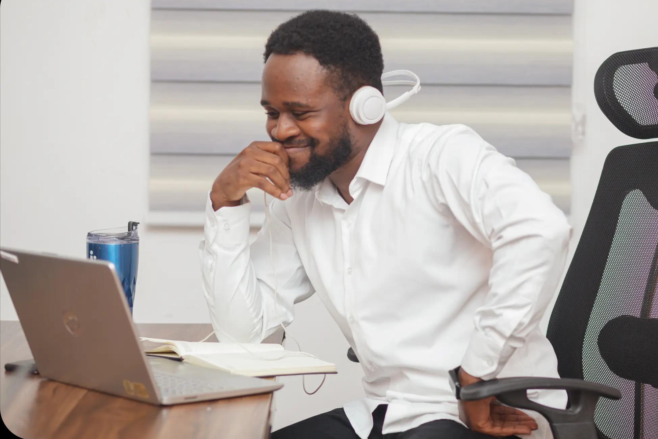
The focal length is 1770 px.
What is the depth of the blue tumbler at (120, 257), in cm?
344.4
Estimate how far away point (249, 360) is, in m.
3.21
